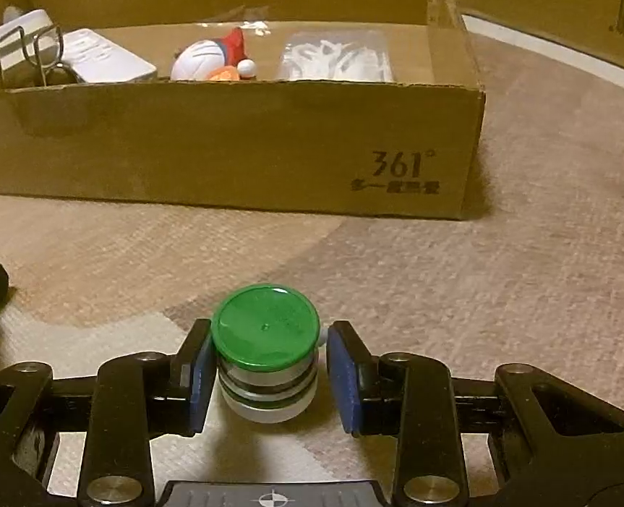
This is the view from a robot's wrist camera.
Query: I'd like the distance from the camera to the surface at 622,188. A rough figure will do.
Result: 25 cm
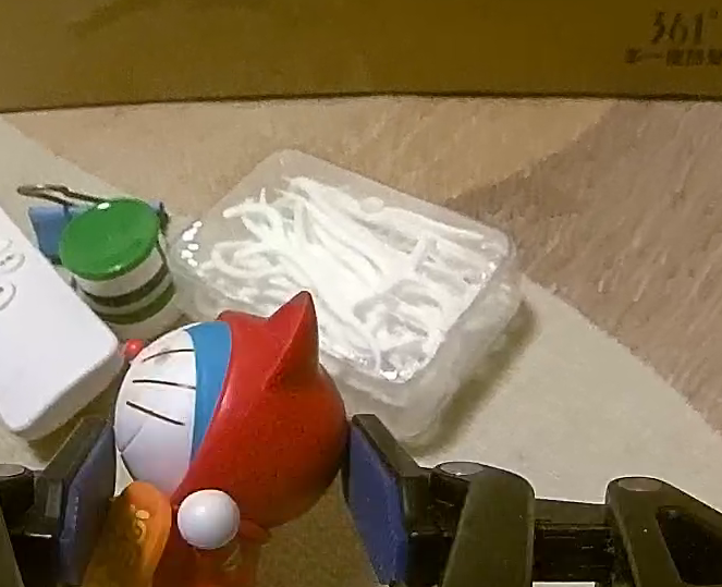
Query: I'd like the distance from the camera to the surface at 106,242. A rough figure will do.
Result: 23 cm
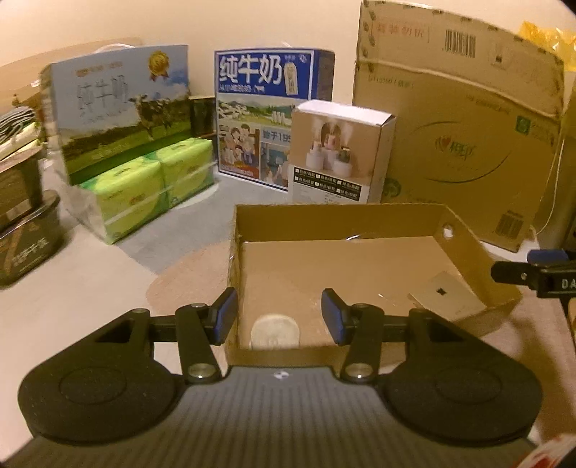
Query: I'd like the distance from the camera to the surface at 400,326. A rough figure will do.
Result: 9 cm
